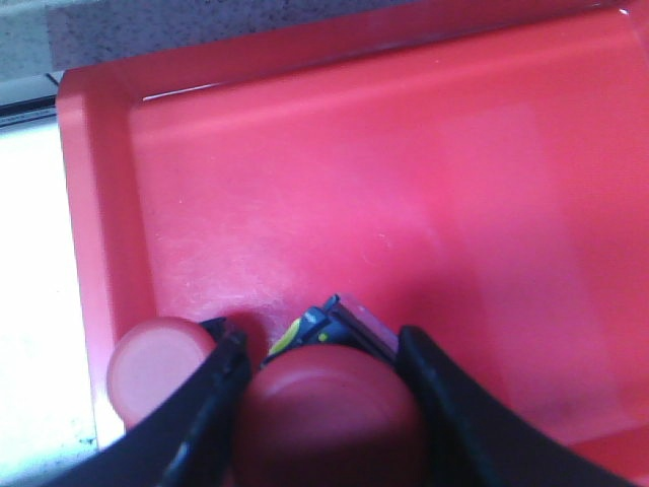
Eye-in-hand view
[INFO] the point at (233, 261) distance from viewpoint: 24.9 cm.
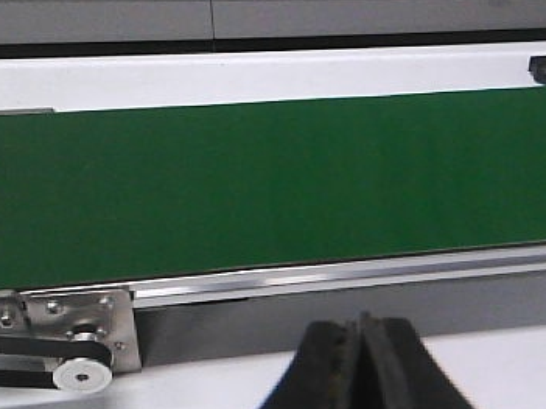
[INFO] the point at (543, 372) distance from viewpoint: 42.4 cm.
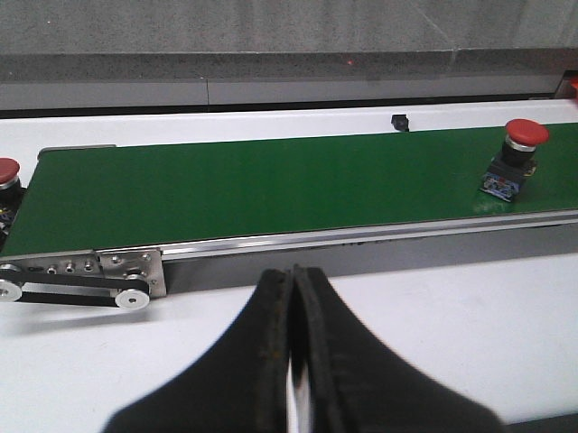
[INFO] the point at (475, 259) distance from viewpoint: 47.9 cm.
